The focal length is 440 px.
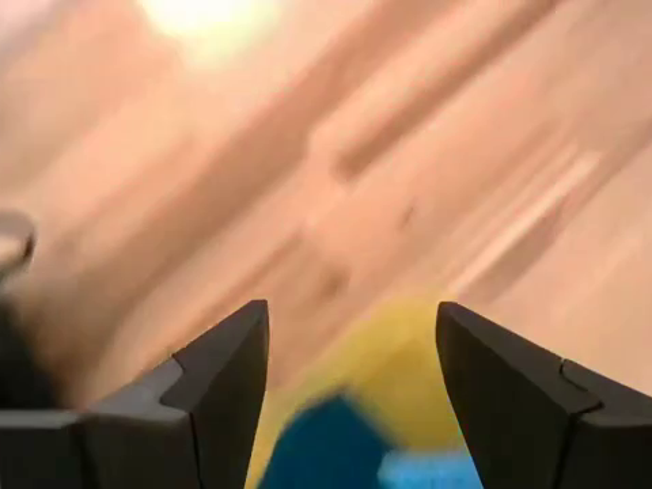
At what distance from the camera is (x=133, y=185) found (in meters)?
0.271

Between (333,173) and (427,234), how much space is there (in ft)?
0.215

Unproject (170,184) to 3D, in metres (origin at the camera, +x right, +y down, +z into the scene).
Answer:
(-0.096, -0.037, 0.269)

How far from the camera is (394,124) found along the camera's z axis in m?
0.267

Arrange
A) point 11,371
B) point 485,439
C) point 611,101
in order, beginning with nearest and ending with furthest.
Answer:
point 485,439 → point 11,371 → point 611,101

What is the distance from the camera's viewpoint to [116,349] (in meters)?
0.247

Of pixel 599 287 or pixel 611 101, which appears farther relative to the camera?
pixel 611 101

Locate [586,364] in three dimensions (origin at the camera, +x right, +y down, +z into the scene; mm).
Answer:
(134, 62, 225)

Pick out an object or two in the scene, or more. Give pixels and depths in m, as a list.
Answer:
- blue sponge (330, 448): 0.225 m

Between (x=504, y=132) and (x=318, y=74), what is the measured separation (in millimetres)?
119

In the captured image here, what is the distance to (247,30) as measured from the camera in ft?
0.956

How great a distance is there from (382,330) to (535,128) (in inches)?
5.87

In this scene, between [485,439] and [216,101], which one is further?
[216,101]

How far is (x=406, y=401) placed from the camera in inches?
8.98

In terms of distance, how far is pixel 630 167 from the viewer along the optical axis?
0.817 feet

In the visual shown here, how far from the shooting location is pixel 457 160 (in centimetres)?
25.8

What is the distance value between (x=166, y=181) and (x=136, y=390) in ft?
0.747

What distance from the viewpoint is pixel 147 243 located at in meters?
0.261
